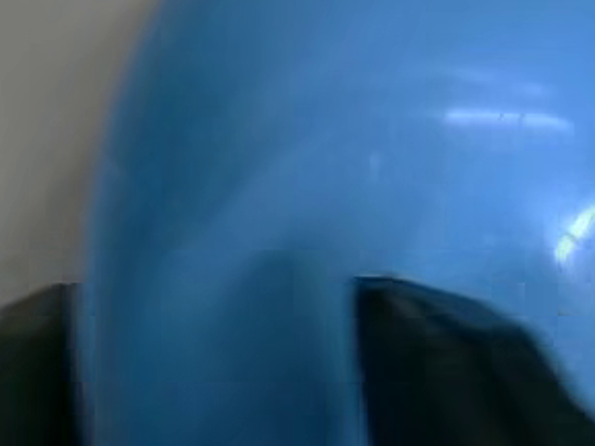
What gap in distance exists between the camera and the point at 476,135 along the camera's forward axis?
0.136 m

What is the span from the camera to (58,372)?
7.3 centimetres

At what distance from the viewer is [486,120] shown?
0.136 meters

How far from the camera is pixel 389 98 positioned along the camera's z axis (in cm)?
12.6

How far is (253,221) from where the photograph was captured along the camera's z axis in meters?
0.115

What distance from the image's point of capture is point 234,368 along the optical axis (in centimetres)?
10.9

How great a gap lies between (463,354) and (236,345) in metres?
0.040

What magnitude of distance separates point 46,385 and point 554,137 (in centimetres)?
9.7

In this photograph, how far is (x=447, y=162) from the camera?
0.134 metres

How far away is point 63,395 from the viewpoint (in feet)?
0.238

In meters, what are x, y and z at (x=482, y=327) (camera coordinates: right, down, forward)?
(0.017, 0.010, 0.081)

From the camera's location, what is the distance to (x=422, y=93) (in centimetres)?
12.9

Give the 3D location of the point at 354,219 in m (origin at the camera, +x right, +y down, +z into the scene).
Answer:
(0.008, -0.001, 0.126)

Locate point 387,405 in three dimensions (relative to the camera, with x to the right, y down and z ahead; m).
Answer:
(0.009, 0.019, 0.089)
